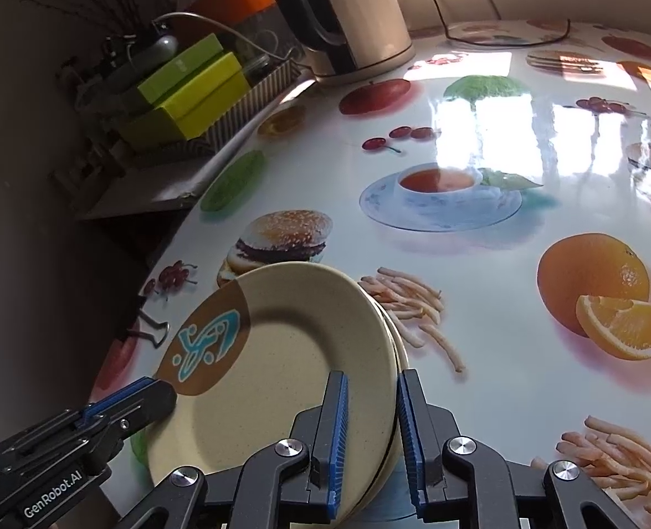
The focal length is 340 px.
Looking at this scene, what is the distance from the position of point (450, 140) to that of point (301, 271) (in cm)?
16.8

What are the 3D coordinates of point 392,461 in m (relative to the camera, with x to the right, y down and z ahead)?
(0.023, 0.073, 0.109)

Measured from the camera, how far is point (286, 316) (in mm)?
161

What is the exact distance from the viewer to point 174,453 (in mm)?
143

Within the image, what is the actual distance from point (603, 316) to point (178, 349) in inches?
9.07

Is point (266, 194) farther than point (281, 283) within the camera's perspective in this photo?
Yes

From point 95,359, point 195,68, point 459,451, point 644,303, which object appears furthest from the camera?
point 95,359

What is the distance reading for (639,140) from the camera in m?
0.161

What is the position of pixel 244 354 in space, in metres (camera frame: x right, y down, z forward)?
(-0.043, 0.045, 0.168)

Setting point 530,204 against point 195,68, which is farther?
point 195,68

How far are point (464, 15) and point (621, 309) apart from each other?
598 millimetres

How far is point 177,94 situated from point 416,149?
35.7 cm

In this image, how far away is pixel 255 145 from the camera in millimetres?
381

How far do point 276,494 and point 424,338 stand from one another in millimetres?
115

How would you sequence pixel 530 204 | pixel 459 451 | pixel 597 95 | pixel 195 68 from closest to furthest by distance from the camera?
pixel 459 451 → pixel 530 204 → pixel 597 95 → pixel 195 68

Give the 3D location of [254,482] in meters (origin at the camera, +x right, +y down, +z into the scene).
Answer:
(-0.017, 0.048, 0.064)

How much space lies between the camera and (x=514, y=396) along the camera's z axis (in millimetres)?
121

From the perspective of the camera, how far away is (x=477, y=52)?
332 millimetres

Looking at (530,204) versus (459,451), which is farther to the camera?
(530,204)

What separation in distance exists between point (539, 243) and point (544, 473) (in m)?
0.134

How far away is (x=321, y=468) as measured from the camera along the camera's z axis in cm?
7.1

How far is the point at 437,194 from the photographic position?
0.210 meters

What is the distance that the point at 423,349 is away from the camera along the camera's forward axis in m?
0.154
